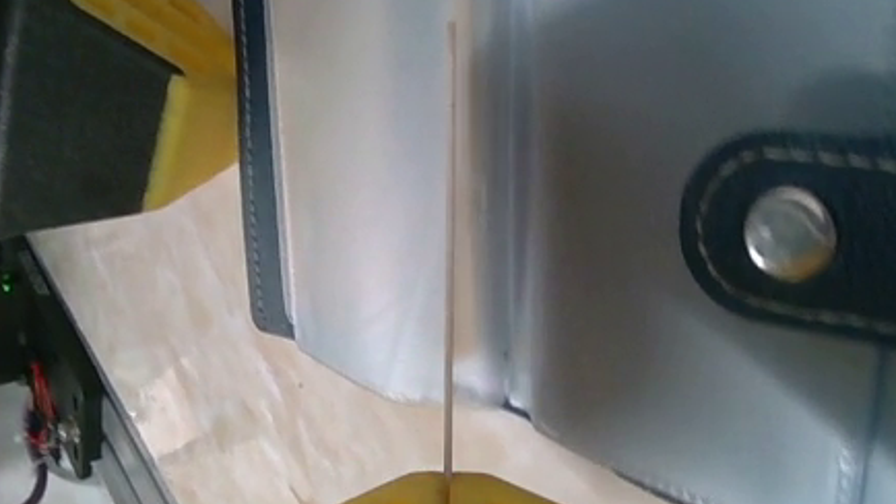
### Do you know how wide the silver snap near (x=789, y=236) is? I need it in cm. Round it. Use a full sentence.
Edge to edge, the silver snap near (x=789, y=236) spans 1 centimeter.

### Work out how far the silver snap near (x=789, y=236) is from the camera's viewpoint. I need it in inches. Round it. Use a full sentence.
The distance between the lens and the silver snap near (x=789, y=236) is 4 inches.

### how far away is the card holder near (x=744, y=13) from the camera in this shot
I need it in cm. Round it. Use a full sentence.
The card holder near (x=744, y=13) lies at roughly 10 centimeters from the camera.

